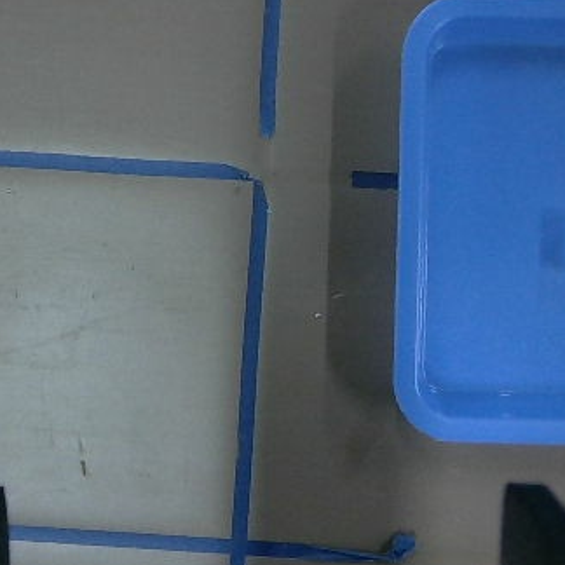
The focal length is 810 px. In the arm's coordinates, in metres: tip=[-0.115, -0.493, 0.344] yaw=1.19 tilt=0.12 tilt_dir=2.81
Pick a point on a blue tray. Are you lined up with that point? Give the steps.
Blue tray: at (558, 112)
Going straight down, the gripper lands at: (225, 297)
Gap right in the picture ≈ 0.211 m
Gap up in the picture ≈ 0.114 m
Picture right, in the arm's axes = (cos(yaw), sin(yaw)) = (cos(1.19), sin(1.19)) = (0.372, 0.928)
Picture up, in the arm's axes = (-sin(yaw), cos(yaw)) = (-0.928, 0.372)
Move = gap right × picture right + gap up × picture up = 0.211 × (0.372, 0.928) + 0.114 × (-0.928, 0.372) = (-0.027, 0.238) m
New position = tip + move = (-0.115, -0.493) + (-0.027, 0.238) = (-0.142, -0.255) m
Length of the move = √((-0.027)² + 0.238²) = 0.240 m
Lined up (within 0.02 m)? 0.240 ≥ 0.02, so no
